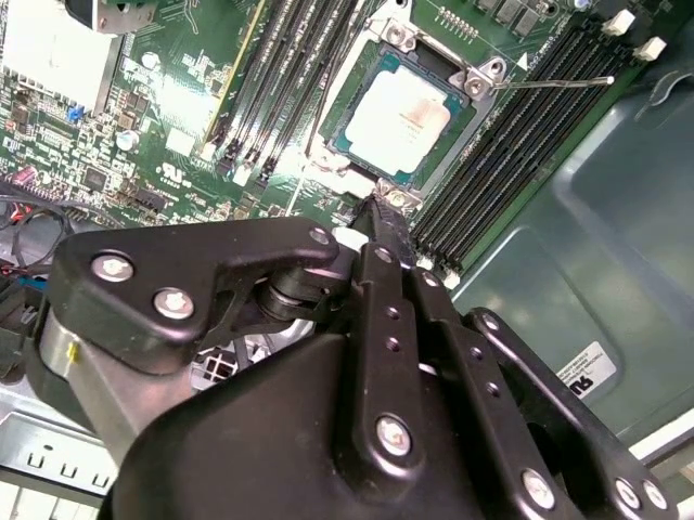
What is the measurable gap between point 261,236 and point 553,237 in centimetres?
17.2

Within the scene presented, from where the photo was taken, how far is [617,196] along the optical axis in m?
0.196

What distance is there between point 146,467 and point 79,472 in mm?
268

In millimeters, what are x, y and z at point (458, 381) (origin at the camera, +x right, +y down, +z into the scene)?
(23, 26, 88)

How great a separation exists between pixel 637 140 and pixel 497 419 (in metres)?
0.186

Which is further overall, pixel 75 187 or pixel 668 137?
pixel 75 187

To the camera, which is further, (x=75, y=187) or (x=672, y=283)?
(x=75, y=187)

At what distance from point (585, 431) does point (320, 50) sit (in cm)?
19.0

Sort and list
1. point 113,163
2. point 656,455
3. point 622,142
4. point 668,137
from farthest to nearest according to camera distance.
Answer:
point 113,163 → point 622,142 → point 668,137 → point 656,455

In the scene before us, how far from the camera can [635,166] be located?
0.639ft

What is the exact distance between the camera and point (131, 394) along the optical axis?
0.221 ft

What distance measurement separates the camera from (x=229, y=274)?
9.1 centimetres

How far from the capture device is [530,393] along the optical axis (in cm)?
10.6

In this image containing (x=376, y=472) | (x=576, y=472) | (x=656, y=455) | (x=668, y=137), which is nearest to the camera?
(x=376, y=472)

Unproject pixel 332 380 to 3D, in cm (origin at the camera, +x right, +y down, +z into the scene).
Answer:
(-0.2, 2.3, 8.1)

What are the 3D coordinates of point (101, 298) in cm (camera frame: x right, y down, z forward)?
(-3.8, 0.7, 6.7)

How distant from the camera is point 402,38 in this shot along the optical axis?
200 mm

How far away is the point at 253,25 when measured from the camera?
19.8 cm

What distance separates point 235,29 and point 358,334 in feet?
0.591

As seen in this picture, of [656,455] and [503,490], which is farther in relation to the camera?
[656,455]

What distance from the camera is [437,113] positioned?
21.6cm

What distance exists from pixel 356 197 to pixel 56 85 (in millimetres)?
163

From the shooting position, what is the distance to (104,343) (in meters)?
0.070
